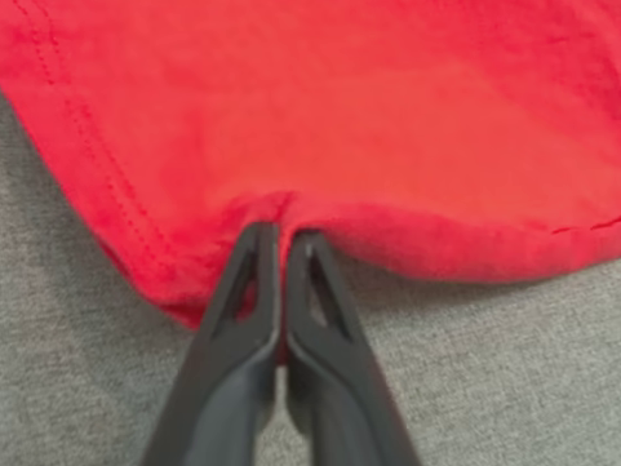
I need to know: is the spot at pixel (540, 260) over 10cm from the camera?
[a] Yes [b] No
a
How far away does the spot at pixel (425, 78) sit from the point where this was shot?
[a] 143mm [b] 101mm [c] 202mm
c
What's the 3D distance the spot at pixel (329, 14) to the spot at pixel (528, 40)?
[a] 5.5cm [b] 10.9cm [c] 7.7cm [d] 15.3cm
c
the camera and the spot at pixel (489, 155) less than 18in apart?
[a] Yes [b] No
a
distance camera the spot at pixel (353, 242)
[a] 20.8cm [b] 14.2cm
b
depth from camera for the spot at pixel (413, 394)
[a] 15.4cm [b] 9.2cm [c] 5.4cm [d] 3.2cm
a
